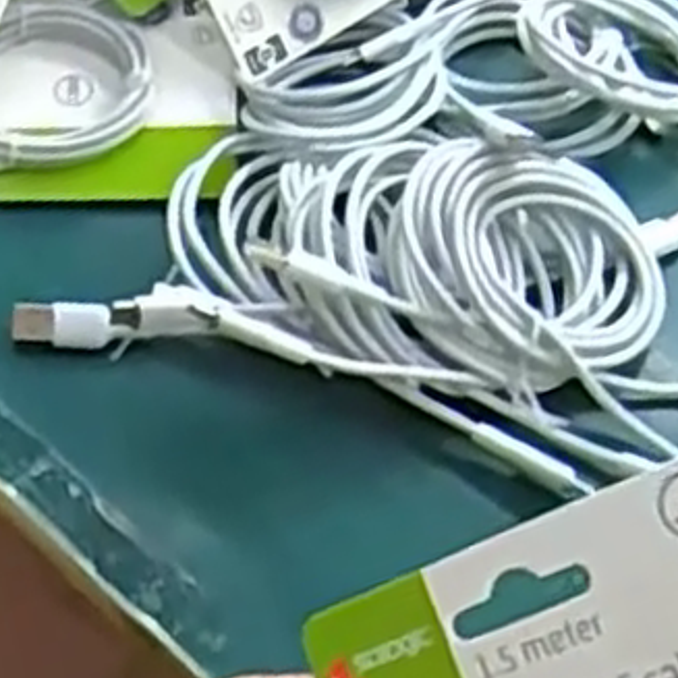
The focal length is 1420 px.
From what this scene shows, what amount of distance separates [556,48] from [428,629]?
284 mm

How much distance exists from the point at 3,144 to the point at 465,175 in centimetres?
17.0

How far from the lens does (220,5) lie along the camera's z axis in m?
0.530

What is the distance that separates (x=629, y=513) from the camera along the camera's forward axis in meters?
0.296

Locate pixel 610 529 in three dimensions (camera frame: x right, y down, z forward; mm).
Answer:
(55, 38, 297)

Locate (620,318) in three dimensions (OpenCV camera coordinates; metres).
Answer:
(0.093, -0.007, 0.481)

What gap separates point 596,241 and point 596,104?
0.067 metres

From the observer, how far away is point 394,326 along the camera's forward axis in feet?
1.492

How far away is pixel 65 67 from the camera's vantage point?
54.0 centimetres

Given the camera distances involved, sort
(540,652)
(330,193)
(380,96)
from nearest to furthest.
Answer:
(540,652) → (330,193) → (380,96)

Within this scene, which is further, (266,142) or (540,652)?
(266,142)

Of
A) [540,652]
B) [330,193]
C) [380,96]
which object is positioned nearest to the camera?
[540,652]

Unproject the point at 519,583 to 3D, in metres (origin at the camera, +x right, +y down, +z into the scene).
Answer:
(0.037, 0.050, 0.304)

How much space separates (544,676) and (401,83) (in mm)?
277

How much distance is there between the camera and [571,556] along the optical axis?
30.1 centimetres

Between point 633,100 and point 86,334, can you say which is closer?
point 86,334

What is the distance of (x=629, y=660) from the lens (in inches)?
11.49

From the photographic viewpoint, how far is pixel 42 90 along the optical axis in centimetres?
53.8

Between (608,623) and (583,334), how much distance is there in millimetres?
189

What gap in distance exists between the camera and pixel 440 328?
457 millimetres

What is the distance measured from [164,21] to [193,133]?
59 mm

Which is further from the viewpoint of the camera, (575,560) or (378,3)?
(378,3)

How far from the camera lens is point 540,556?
0.996ft
